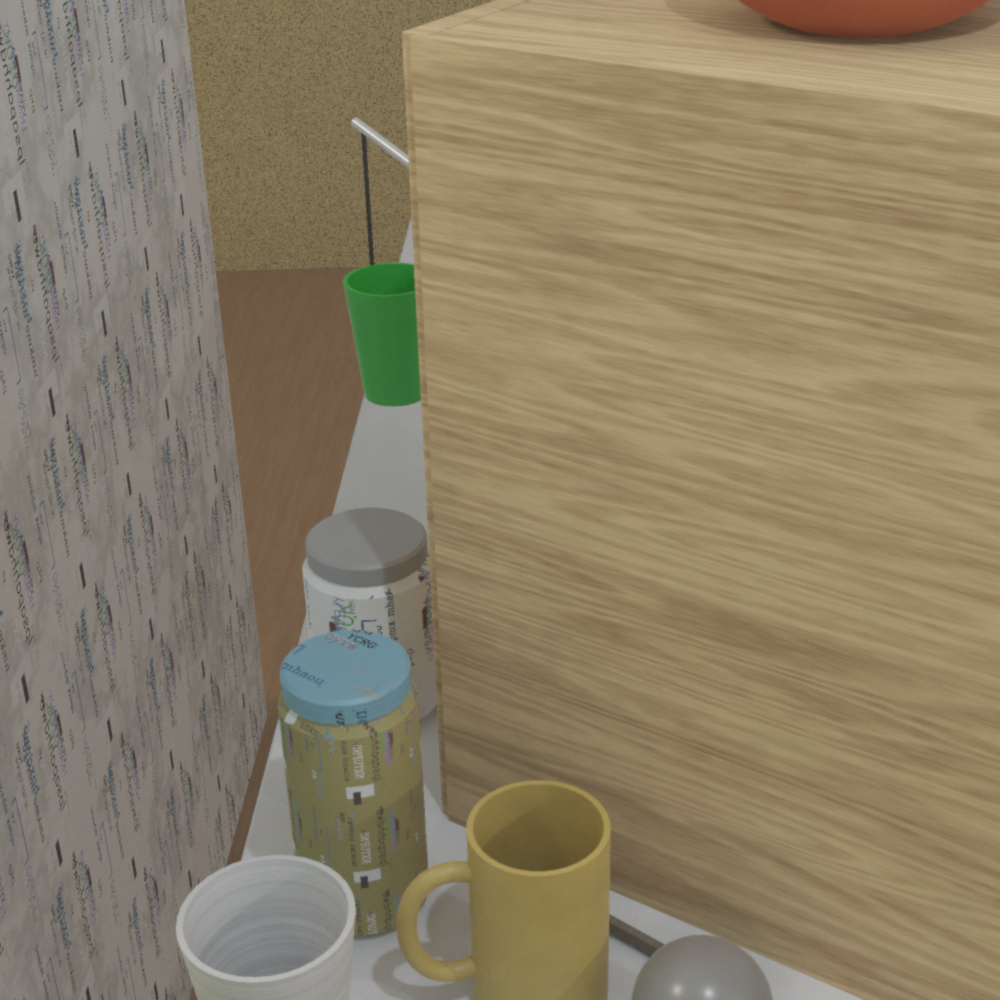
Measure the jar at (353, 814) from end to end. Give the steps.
Actual size ≈ 16.1 cm
Opposite edges: (343, 630), (361, 934)
Size in the image = sqrt((361 - 343)^2 + (934 - 630)^2) = 305 px
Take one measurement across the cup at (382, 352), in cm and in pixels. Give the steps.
Actual size ≈ 10.8 cm
Opposite edges: (378, 264), (385, 405)
Size in the image = sqrt((385 - 378)^2 + (405 - 264)^2) = 141 px
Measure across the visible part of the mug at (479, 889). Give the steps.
Actual size ≈ 9.5 cm
Opposite edges: (407, 888), (609, 891)
Size in the image = sqrt((609 - 407)^2 + (891 - 888)^2) = 202 px
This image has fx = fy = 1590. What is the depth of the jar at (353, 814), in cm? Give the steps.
Depth = focal length * actual size / size in the image = 1590 * 16.1 / 305 = 83.9 cm
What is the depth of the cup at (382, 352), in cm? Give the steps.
Depth = focal length * actual size / size in the image = 1590 * 10.8 / 141 = 121.8 cm
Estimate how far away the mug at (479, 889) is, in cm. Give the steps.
Depth = focal length * actual size / size in the image = 1590 * 9.5 / 202 = 74.8 cm
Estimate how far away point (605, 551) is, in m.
0.762
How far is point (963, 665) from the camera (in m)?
0.676
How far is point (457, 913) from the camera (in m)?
0.850
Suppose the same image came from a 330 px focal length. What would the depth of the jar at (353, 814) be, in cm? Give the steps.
Depth = focal length * actual size / size in the image = 330 * 16.1 / 305 = 17.4 cm
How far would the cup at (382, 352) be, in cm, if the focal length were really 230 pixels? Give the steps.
Depth = focal length * actual size / size in the image = 230 * 10.8 / 141 = 17.6 cm
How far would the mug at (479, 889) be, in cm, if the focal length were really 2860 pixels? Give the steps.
Depth = focal length * actual size / size in the image = 2860 * 9.5 / 202 = 134.5 cm
